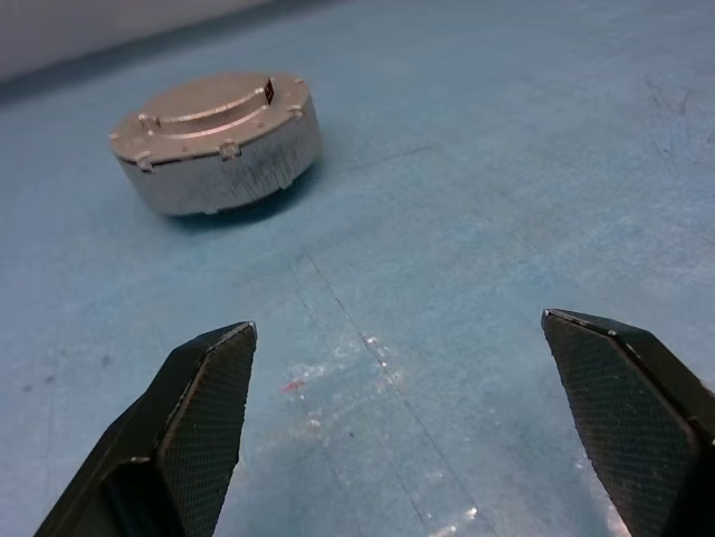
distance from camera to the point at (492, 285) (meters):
0.159
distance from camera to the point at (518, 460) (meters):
0.117
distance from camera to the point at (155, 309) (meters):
0.177
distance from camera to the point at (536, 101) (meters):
0.243
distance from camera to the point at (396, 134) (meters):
0.241
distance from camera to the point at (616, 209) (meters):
0.176
